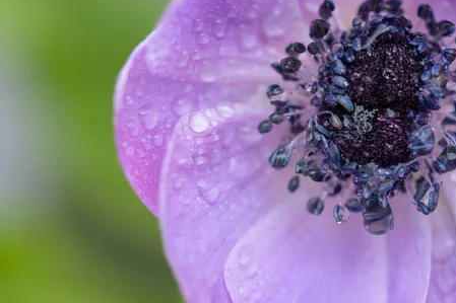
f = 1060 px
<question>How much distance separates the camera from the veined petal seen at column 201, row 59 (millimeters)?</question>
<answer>In camera coordinates, the veined petal seen at column 201, row 59 has a depth of 123 mm.</answer>
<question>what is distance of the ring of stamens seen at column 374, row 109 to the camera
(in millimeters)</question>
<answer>Looking through the camera, the ring of stamens seen at column 374, row 109 is about 122 mm away.</answer>
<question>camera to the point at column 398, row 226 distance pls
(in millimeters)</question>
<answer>Relative to the camera, the point at column 398, row 226 sits at a depth of 129 mm.</answer>
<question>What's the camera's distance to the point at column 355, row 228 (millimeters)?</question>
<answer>The point at column 355, row 228 lies at roughly 129 mm from the camera.</answer>
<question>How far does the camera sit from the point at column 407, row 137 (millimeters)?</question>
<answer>By my estimate, the point at column 407, row 137 is 123 mm from the camera.</answer>
